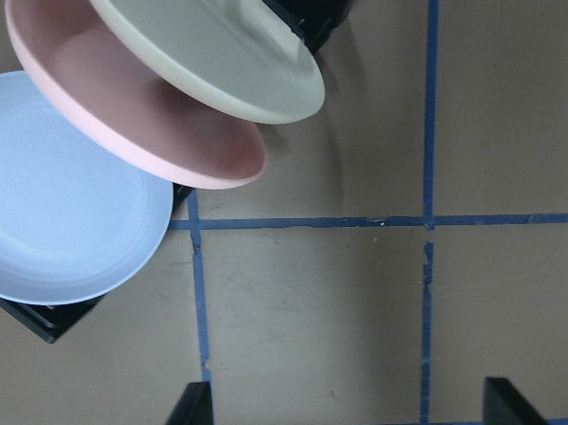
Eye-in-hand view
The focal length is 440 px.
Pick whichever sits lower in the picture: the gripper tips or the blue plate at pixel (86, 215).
the gripper tips
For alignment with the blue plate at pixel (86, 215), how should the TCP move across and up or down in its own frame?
left 0.225 m, up 0.042 m
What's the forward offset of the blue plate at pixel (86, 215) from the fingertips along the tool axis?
0.265 m
